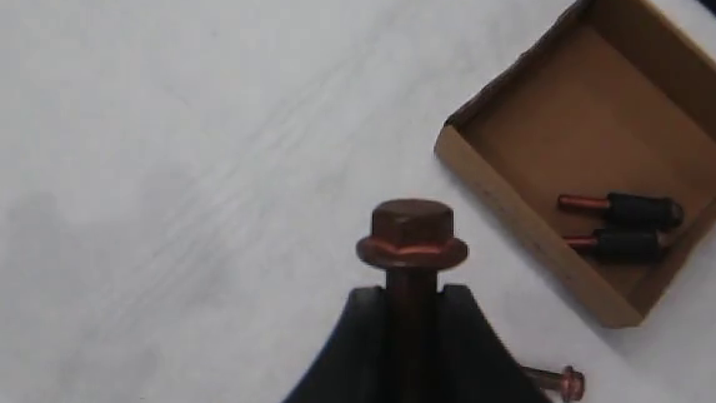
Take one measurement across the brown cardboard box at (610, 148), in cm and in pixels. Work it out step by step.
Actual span ≈ 15.9 cm
Endpoints: (523, 243), (700, 51)
Apparent span = √((700 - 523)² + (243 - 51)²) = 261 px
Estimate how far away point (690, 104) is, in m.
0.407
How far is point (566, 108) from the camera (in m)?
0.411
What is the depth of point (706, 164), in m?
0.408
